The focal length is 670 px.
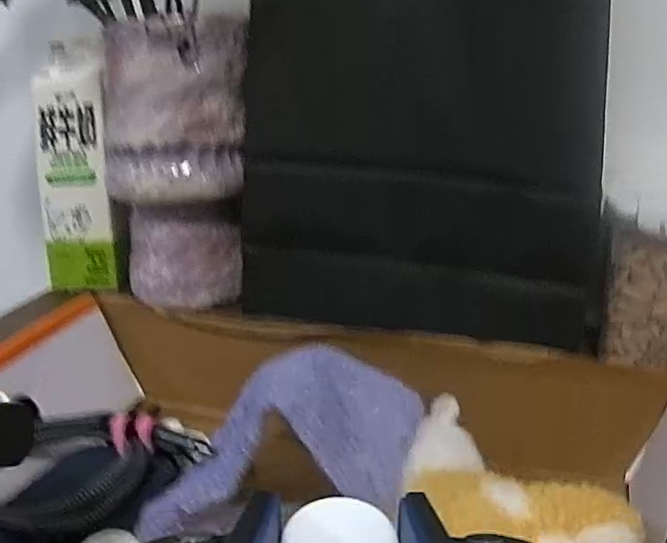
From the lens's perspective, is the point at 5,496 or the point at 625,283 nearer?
the point at 5,496

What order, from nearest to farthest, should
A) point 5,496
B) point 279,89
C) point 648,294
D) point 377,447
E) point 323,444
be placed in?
point 323,444
point 377,447
point 5,496
point 648,294
point 279,89

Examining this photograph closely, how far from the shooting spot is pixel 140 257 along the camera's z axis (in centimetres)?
55.7

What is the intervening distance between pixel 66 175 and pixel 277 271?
23.0cm

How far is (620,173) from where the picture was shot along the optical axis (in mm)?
501

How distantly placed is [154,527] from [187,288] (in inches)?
13.12

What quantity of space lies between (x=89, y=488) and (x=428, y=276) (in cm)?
27.5

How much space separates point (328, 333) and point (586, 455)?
0.480 ft

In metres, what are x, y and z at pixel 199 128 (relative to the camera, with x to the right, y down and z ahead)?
(-0.102, -0.110, 0.499)

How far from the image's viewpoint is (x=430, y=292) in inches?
18.19

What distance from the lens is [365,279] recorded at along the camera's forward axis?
47.7 cm

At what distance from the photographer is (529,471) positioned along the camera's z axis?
12.78 inches

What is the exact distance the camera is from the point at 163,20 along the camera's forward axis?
18.42 inches

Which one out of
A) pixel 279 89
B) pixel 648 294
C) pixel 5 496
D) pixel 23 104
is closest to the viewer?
pixel 5 496

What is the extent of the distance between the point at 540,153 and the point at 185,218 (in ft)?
0.913

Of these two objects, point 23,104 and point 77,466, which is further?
point 23,104

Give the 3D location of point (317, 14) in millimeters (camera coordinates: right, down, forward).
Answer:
(-11, -180, 444)

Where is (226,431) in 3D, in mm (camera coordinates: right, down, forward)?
(-45, 66, 273)

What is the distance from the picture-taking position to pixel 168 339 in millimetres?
375

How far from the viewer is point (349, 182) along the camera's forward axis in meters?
0.467

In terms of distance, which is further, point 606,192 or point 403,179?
point 403,179

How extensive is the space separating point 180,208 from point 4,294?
0.407 metres

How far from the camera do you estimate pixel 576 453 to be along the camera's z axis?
31.5 centimetres
